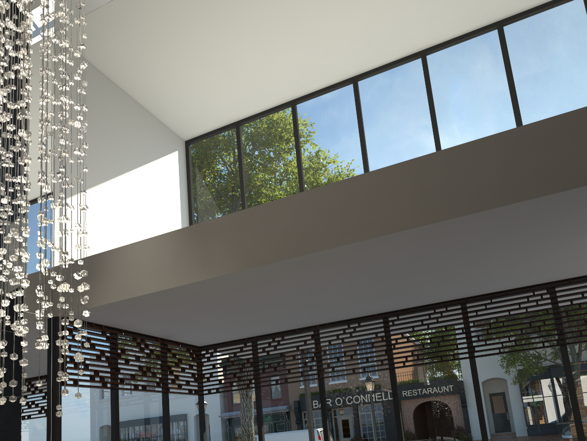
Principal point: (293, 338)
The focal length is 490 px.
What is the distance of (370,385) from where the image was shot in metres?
5.69

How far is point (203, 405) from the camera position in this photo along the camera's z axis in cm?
658

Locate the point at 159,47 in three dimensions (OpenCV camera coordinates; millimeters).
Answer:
(-1525, -3302, 5608)

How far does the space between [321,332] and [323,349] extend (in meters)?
0.21

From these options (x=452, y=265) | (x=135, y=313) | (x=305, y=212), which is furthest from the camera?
(x=135, y=313)

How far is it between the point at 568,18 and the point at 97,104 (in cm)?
533

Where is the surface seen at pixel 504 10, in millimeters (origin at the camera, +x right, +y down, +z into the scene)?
(2350, -3668, 5514)

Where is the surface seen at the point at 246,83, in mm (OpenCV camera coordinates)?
(-594, -3249, 6287)

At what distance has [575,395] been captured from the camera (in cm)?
482

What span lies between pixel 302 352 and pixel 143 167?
312 centimetres

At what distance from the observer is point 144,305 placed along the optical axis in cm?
457

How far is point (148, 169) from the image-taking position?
21.1 feet

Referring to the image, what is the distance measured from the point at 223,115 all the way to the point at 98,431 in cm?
456

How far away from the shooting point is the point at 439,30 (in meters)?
5.72

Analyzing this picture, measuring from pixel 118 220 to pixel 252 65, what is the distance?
8.16ft

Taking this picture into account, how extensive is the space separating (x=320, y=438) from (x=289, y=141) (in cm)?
391

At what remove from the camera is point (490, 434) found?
510cm

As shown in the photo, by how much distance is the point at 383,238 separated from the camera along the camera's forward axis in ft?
11.4

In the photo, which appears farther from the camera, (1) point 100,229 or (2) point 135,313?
(1) point 100,229

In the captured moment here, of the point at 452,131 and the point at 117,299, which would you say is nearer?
the point at 117,299

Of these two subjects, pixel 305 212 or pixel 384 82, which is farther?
pixel 384 82

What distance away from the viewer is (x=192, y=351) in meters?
6.57

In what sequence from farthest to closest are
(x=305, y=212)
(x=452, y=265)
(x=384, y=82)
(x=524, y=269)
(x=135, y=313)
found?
(x=384, y=82) → (x=135, y=313) → (x=524, y=269) → (x=452, y=265) → (x=305, y=212)
